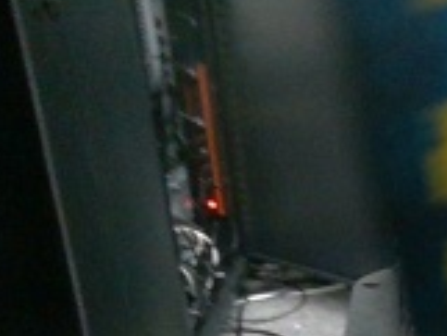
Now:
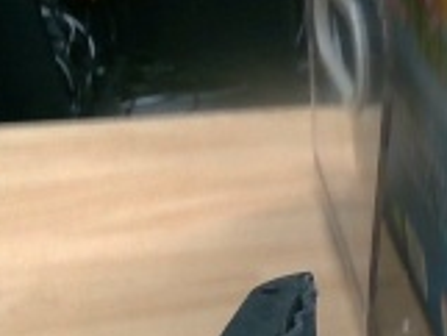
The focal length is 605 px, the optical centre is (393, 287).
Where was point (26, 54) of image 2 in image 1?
[157, 270]
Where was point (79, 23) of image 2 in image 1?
[206, 236]
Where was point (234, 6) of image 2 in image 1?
[342, 217]
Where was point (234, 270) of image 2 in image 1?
out of view
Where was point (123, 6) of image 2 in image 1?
[246, 217]
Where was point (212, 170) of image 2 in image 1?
out of view
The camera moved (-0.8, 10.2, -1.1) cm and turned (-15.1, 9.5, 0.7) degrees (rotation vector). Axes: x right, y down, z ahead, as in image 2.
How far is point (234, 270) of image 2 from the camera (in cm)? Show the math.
In image 1: out of view, so can't triangulate
Depth by eye ≈ 30.0 cm
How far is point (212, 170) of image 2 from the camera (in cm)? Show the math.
In image 1: out of view, so can't triangulate
Depth by eye ≈ 36.7 cm
